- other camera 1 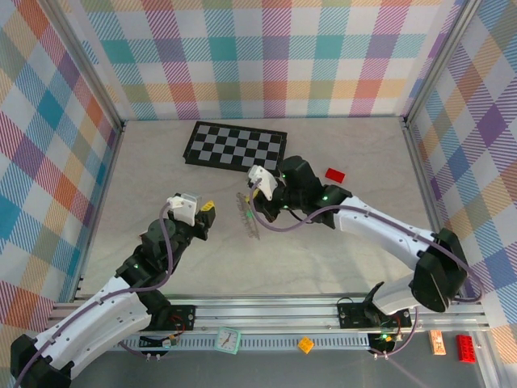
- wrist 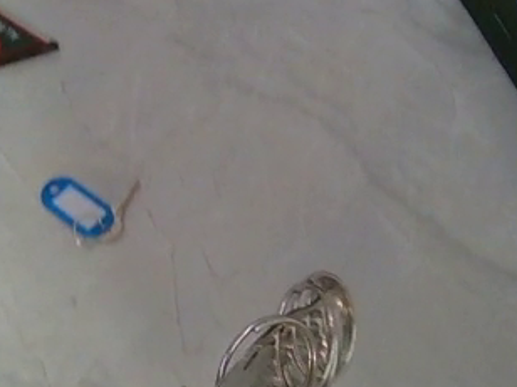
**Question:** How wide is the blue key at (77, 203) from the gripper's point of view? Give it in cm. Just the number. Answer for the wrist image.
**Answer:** 2.3

